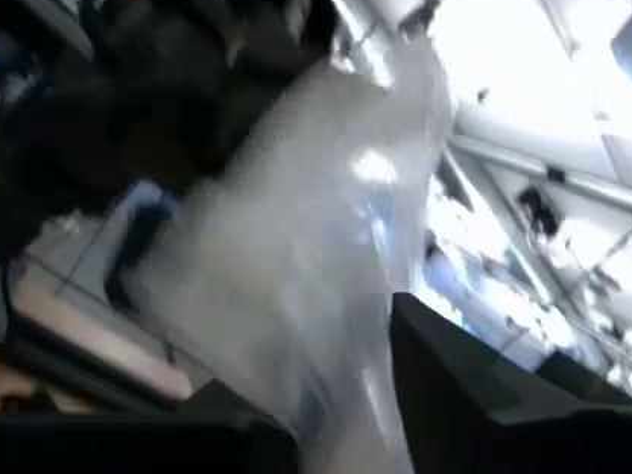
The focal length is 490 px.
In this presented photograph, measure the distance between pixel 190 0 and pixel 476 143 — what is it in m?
4.286

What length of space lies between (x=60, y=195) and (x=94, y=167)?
39mm

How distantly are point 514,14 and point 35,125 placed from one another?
11.276 ft

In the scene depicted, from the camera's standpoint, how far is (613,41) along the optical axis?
231.8cm

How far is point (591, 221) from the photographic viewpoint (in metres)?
4.018

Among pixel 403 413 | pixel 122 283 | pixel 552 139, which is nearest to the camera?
pixel 403 413

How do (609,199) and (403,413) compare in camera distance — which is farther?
(609,199)

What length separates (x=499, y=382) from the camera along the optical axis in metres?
0.066

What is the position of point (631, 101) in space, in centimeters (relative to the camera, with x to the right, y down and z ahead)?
(189.4, -81.8, 298.5)

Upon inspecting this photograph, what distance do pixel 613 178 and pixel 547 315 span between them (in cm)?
146.1

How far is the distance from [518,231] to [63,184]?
185.10 inches

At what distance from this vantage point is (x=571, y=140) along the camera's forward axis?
11.969 ft

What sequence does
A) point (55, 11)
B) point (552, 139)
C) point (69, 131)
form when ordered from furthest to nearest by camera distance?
point (552, 139), point (55, 11), point (69, 131)

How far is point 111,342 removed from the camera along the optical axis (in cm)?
65.3

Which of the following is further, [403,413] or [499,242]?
[499,242]

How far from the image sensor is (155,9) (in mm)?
279

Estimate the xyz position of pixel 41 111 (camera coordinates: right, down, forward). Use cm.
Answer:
(-14.6, -6.7, 25.6)

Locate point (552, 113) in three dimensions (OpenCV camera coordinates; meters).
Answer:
(1.694, -0.889, 3.562)

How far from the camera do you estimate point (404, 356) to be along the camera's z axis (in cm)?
9.0

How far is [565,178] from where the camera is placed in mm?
3630

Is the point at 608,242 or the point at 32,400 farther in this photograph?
the point at 608,242

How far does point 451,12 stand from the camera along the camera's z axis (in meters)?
3.464

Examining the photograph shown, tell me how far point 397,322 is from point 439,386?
0.067ft
